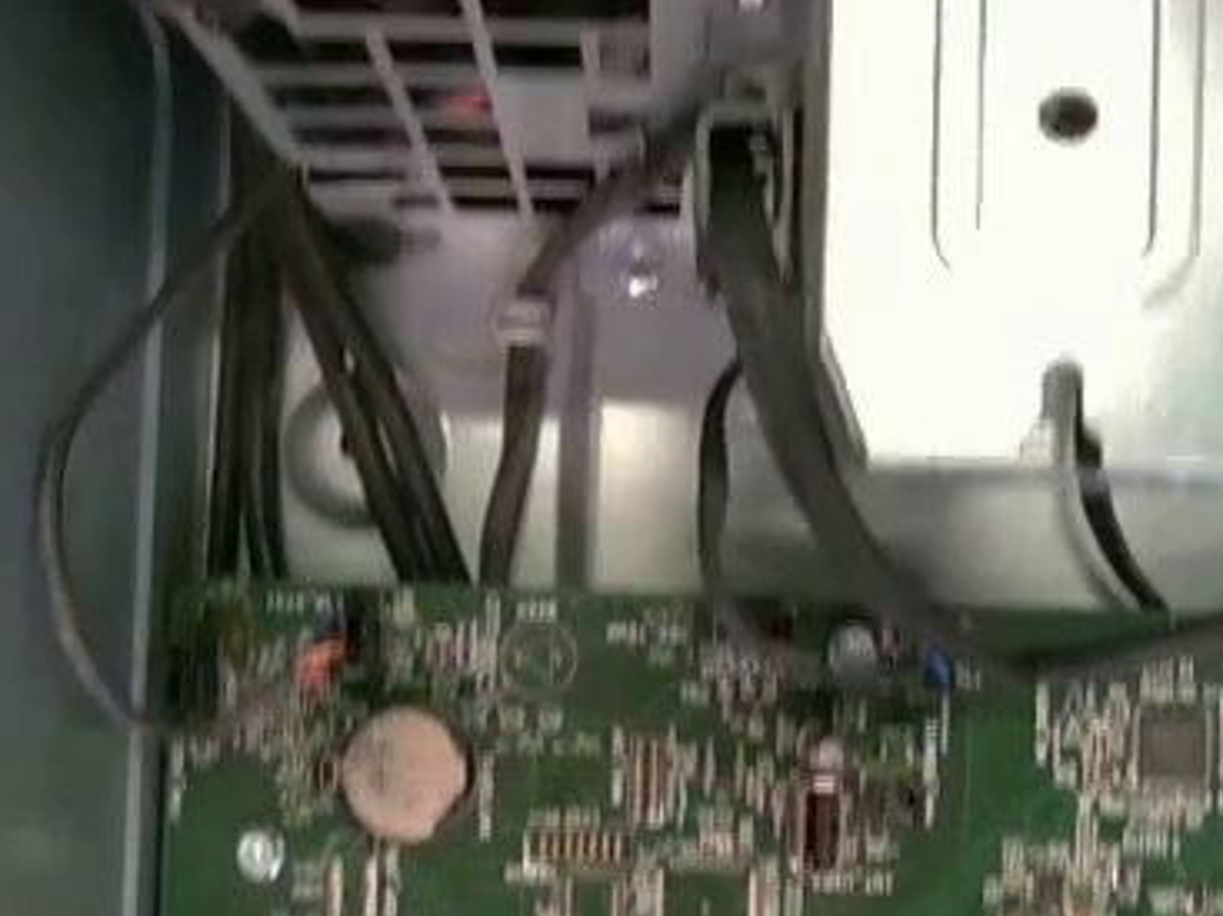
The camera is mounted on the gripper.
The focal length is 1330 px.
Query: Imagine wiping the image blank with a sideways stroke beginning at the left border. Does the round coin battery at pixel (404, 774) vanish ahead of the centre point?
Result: yes
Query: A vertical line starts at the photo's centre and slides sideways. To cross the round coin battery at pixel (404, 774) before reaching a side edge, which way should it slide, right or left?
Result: left
